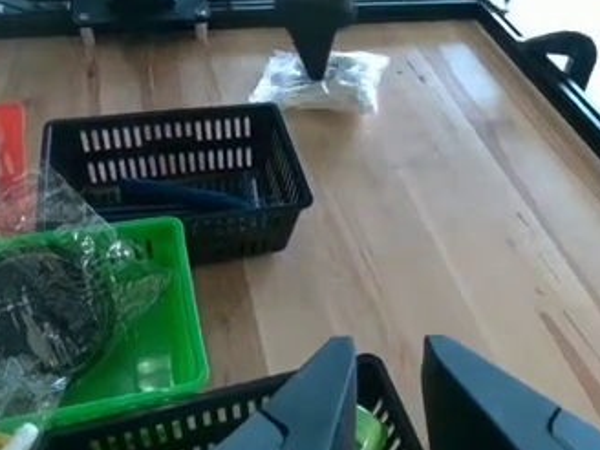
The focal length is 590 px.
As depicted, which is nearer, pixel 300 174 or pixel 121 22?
pixel 300 174

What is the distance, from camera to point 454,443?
0.269 ft

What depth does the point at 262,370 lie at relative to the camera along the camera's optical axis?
335 millimetres

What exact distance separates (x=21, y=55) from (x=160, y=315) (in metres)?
0.35

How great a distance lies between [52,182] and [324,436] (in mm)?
298

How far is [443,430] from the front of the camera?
88 millimetres

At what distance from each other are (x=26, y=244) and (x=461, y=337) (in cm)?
25.2

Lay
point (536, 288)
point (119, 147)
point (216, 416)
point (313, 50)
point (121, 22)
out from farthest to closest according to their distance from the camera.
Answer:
point (121, 22)
point (313, 50)
point (119, 147)
point (536, 288)
point (216, 416)

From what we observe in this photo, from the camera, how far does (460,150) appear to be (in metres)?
0.49

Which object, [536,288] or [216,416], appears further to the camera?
[536,288]

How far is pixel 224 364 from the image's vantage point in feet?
1.11

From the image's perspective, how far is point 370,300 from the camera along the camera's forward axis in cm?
37.5

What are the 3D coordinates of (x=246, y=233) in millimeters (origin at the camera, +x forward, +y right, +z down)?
(370, -33, 5)

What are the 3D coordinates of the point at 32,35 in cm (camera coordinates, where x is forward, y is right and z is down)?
(58.6, -25.4, -18.0)

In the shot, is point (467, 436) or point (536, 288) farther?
point (536, 288)

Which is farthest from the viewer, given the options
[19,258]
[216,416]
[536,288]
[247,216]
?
[536,288]

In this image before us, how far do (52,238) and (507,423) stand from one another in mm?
295

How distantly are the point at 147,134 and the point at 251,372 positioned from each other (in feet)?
0.61

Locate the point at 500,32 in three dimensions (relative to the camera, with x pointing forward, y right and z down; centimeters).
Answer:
(63.3, 21.7, -20.8)

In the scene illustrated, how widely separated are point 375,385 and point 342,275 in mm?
123

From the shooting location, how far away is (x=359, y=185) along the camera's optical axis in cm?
45.4

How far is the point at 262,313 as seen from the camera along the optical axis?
1.192 feet

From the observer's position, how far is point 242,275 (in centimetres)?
38.6
